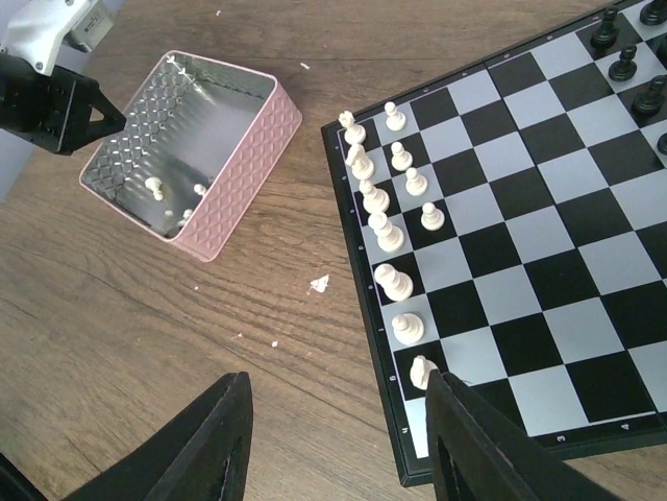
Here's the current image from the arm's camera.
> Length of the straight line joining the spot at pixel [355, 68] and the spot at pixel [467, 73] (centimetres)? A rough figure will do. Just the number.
11
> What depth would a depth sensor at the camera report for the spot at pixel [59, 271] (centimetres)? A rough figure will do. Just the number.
45
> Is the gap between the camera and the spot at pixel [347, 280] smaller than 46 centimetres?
Yes.
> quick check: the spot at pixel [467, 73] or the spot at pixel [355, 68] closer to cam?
spot at pixel [467, 73]
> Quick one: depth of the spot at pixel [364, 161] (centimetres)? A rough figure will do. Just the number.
31
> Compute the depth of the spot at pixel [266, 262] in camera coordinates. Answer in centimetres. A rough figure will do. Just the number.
35
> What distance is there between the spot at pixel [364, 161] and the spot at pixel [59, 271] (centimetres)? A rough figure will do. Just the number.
37
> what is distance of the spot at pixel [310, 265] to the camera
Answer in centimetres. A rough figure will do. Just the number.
33
